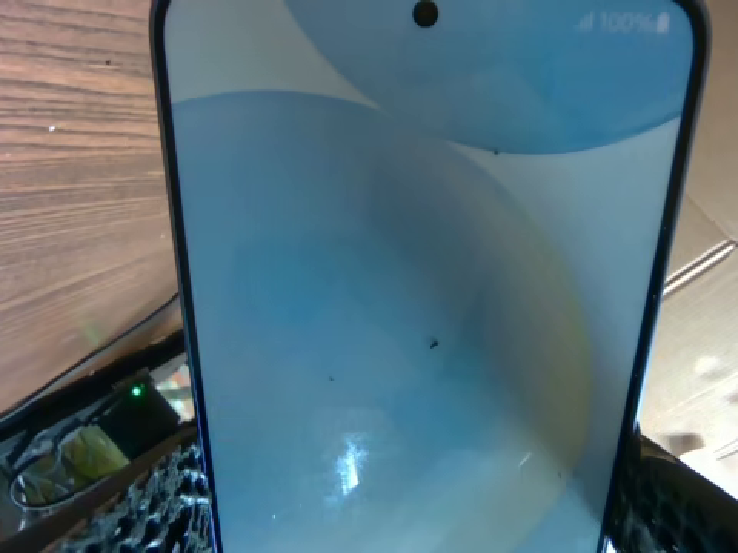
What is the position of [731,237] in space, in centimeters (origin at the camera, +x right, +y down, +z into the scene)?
(57.9, -6.3, 73.9)

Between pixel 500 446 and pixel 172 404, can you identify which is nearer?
pixel 500 446

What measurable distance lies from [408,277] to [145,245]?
0.335 metres

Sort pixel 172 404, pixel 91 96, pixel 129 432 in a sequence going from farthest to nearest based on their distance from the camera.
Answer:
1. pixel 172 404
2. pixel 129 432
3. pixel 91 96

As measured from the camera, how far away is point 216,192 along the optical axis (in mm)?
77

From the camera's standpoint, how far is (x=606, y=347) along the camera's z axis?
76mm

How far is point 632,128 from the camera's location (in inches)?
2.59

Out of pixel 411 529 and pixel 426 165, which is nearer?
pixel 426 165

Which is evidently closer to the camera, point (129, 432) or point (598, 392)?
point (598, 392)

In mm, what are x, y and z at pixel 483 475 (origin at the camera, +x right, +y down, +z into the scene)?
(20, 35, 87)

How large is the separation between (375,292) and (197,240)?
28mm

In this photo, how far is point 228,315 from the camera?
0.270ft

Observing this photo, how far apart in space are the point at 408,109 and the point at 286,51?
0.018 metres

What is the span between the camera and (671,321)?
812 mm

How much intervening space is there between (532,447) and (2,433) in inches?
20.27

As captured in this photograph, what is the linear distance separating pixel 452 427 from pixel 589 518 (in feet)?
0.098

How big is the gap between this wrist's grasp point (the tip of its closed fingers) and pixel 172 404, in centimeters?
51.6

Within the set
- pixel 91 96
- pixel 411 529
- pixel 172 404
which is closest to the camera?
pixel 411 529

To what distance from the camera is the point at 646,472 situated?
75mm

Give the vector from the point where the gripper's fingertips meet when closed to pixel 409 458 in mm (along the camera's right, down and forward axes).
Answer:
(-2, -2, -7)

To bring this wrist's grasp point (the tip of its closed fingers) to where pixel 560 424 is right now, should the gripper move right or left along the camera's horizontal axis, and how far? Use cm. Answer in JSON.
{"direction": "right", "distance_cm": 2.3}

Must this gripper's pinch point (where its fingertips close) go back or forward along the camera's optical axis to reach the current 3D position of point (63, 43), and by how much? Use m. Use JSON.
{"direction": "forward", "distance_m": 0.094}

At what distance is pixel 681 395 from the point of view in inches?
33.04

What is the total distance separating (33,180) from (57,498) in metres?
0.398

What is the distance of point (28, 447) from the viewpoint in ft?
1.548

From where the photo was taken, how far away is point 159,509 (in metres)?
0.076

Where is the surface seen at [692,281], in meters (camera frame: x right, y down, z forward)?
(0.541, 0.009, 0.780)
